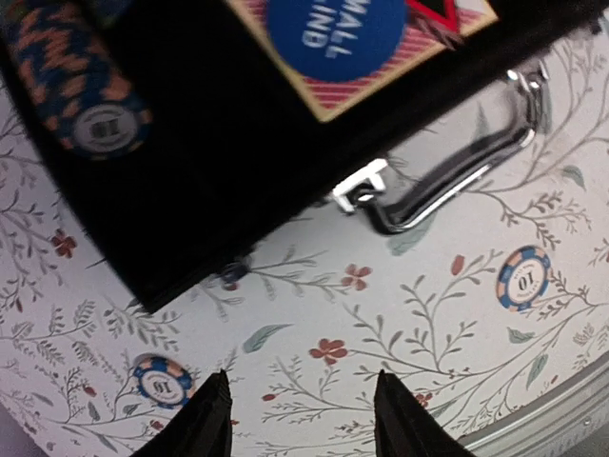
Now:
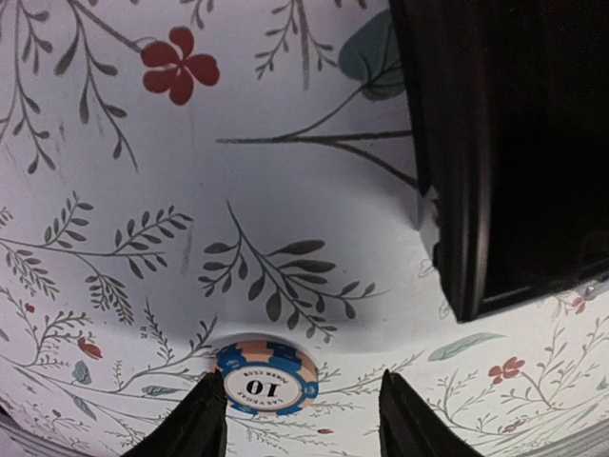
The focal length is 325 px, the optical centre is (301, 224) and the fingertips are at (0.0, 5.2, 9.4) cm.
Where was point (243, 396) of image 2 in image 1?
[157, 395]
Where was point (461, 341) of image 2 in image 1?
[256, 334]
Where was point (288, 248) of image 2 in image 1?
[129, 303]
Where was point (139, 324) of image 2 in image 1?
[100, 364]
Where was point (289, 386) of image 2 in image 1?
[172, 382]
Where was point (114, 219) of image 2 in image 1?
[70, 311]
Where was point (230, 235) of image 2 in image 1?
[108, 305]
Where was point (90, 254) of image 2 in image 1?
[69, 332]
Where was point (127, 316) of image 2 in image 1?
[94, 361]
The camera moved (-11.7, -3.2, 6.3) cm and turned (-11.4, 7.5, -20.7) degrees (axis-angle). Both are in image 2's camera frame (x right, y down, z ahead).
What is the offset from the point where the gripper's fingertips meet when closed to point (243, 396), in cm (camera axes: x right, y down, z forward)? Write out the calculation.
Match in image 1: (157, 395)
Lens distortion: too large to triangulate
Depth ≈ 10.8 cm
Right of the camera ≈ -2.2 cm
Down from the camera ≈ 6.4 cm
From the fingertips = (right, down, depth) - fingertips = (-2.2, 6.4, 10.8) - (0.0, 5.2, 9.4) = (-2.2, 1.2, 1.4) cm
Between the fingers? maybe
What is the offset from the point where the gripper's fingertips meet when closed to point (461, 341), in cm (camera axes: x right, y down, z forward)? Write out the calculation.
Match in image 1: (256, 334)
Lens distortion: too large to triangulate
Depth ≈ 10.3 cm
Right of the camera ≈ 5.8 cm
Down from the camera ≈ 4.3 cm
From the fingertips = (right, down, depth) - fingertips = (5.8, 4.3, 10.3) - (0.0, 5.2, 9.4) = (5.8, -0.9, 0.9) cm
Between the fingers? no
